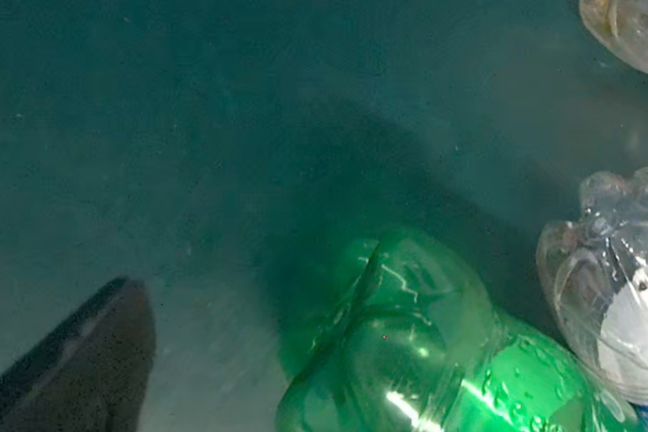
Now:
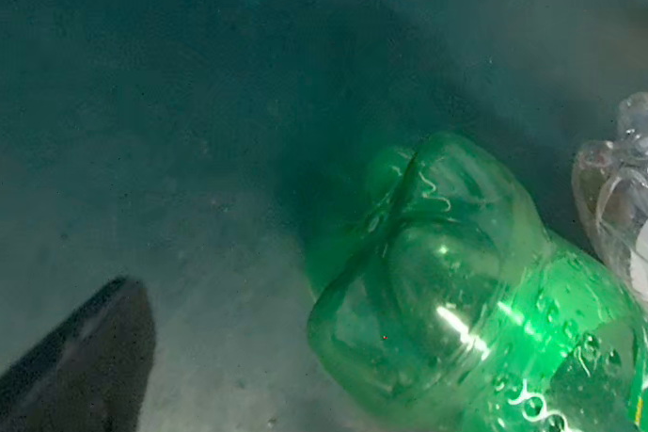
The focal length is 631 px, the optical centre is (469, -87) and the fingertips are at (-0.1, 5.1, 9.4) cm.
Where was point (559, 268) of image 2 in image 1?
[509, 352]
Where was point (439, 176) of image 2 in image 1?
[398, 269]
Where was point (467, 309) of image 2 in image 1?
[415, 398]
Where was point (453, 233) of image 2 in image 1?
[405, 325]
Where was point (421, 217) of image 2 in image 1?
[377, 311]
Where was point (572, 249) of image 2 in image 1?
[526, 332]
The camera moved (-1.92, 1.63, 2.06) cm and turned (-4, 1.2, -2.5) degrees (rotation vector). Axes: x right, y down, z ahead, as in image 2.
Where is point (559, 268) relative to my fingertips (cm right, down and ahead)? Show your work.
In image 1: (509, 352)
Lens distortion: small
Corrected for the turn = (509, 352) rotated by (4, -1.2, 2.5) degrees = (477, 290)
Shift in x = 477 - 559 = -82 px
Pixels from centre = 477 - 469 = 8 px
Depth = (focal length × move right - pixels from centre × move ahead) / shift = (631 × (-1.92) - 8 × 2.06) / (-82) = (-1211.52 - 16.48) / (-82) = -1228 / (-82) = 15.0 cm
Right of the camera ≈ 2.1 cm
Down from the camera ≈ 7.8 cm
Offset = (right, down, depth) - fingertips = (2.1, 7.8, 15.0) - (-0.1, 5.1, 9.4) = (2.2, 2.7, 5.6) cm
If I closed now, would that point be between the fingertips? no
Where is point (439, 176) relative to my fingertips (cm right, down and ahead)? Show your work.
In image 1: (398, 269)
Lens distortion: small
Corrected for the turn = (398, 269) rotated by (4, -1.2, 2.5) degrees = (373, 210)
Shift in x = 373 - 439 = -66 px
Pixels from centre = 373 - 469 = -96 px
Depth = (focal length × move right - pixels from centre × move ahead) / shift = (631 × (-1.92) - (-96) × 2.06) / (-66) = (-1211.52 - (-197.76)) / (-66) = -1013.76 / (-66) = 15.4 cm
Right of the camera ≈ -0.7 cm
Down from the camera ≈ 5.9 cm
Offset = (right, down, depth) - fingertips = (-0.7, 5.9, 15.4) - (-0.1, 5.1, 9.4) = (-0.6, 0.8, 6.0) cm
If I closed now, would that point be between the fingertips? no
